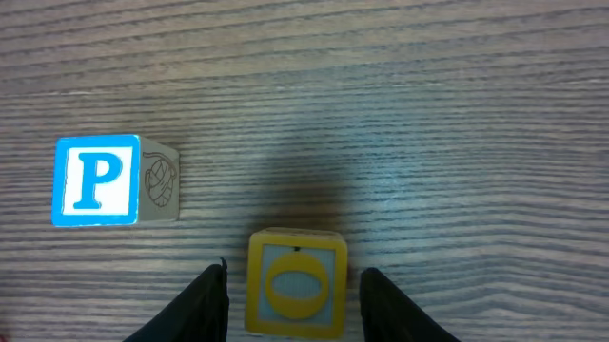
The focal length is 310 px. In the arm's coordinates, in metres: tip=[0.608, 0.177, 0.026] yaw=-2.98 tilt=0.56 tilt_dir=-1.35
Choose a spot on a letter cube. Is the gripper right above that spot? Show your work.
Letter cube: pixel (117, 170)
Going straight down, the gripper lands at: (301, 282)
Gap right in the image ≈ -0.060 m
Gap up in the image ≈ 0.035 m
Image right, in the arm's axes = (cos(yaw), sin(yaw)) = (cos(-2.98), sin(-2.98)) = (-0.987, -0.161)
Image up, in the arm's axes = (-sin(yaw), cos(yaw)) = (0.161, -0.987)
Move = gap right × image right + gap up × image up = -0.060 × (-0.987, -0.161) + 0.035 × (0.161, -0.987) = (0.065, -0.025) m
New position = tip + move = (0.608, 0.177) + (0.065, -0.025) = (0.673, 0.152) m
Length of the move = √(0.065² + (-0.025)²) = 0.070 m
Lined up (within 0.02 m)? 0.070 ≥ 0.02, so no
